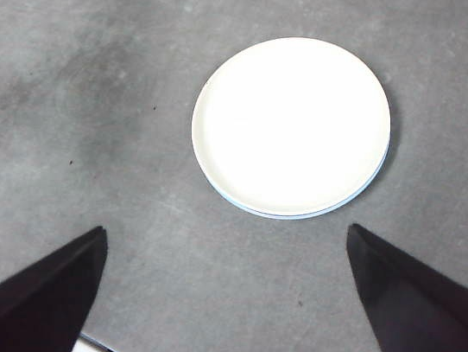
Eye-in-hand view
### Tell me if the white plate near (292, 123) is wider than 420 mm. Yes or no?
no

